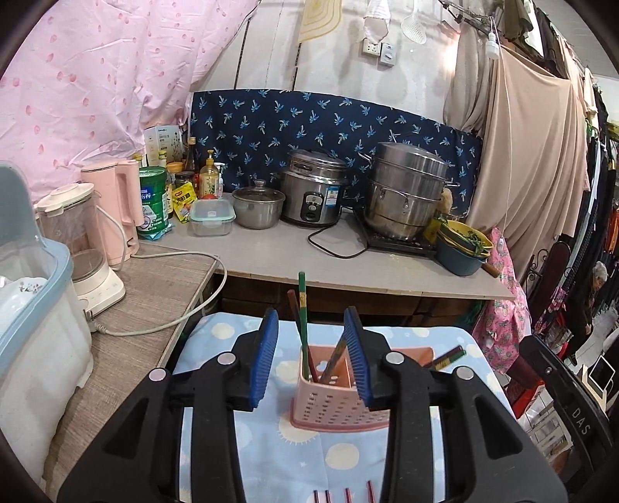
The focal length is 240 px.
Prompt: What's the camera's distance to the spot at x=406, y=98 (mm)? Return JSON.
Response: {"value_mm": 967}

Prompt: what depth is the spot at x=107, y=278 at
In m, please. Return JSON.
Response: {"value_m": 0.363}

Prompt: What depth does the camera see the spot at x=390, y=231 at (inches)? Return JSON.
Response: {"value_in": 31.7}

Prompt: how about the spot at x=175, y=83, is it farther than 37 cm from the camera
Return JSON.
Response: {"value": true}

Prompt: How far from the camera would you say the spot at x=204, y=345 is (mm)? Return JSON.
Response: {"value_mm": 402}

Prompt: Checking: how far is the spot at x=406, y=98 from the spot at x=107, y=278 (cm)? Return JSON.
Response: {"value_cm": 138.7}

